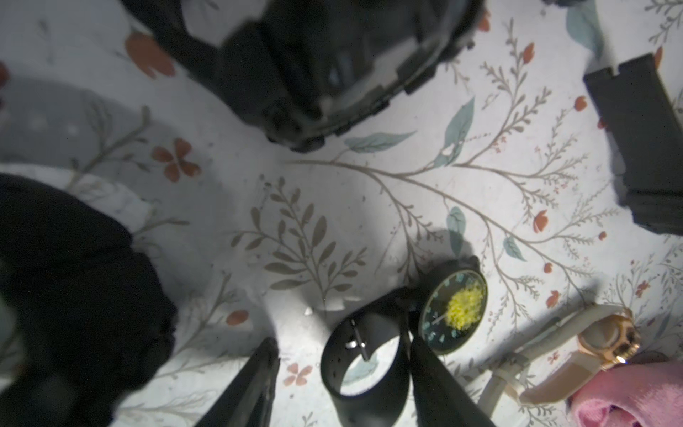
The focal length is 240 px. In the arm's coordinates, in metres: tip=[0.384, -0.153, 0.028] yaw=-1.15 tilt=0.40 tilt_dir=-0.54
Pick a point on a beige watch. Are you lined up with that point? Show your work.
Beige watch: pixel (603, 328)
Where the gripper would land: (334, 334)
Error right in the image ≈ 0.170 m
Error up in the image ≈ -0.030 m (measured parallel to the ground, though from here the point appears above the landing spot)
Image right, in the arm's axes = (cos(yaw), sin(yaw)) = (cos(-1.15), sin(-1.15)) = (0.408, -0.913)
Image up, in the arm's axes = (-sin(yaw), cos(yaw)) = (0.913, 0.408)
Move = error right × image right + error up × image up = 0.170 × (0.408, -0.913) + (-0.030) × (0.913, 0.408) = (0.042, -0.167) m
New position = tip + move = (0.384, -0.153) + (0.042, -0.167) = (0.426, -0.320) m
Distance to move = √(0.042² + (-0.167)²) = 0.172 m
Lined up (within 0.02 m)? 0.172 ≥ 0.02, so no
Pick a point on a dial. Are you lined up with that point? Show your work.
Dial: pixel (454, 310)
Where the gripper would land: (334, 334)
Error right in the image ≈ 0.052 m
Error up in the image ≈ 0.006 m
Image right, in the arm's axes = (cos(yaw), sin(yaw)) = (cos(-1.15), sin(-1.15)) = (0.408, -0.913)
Image up, in the arm's axes = (-sin(yaw), cos(yaw)) = (0.913, 0.408)
Move = error right × image right + error up × image up = 0.052 × (0.408, -0.913) + 0.006 × (0.913, 0.408) = (0.027, -0.045) m
New position = tip + move = (0.384, -0.153) + (0.027, -0.045) = (0.411, -0.198) m
Distance to move = √(0.027² + (-0.045)²) = 0.052 m
Lined up (within 0.02 m)? 0.052 ≥ 0.02, so no
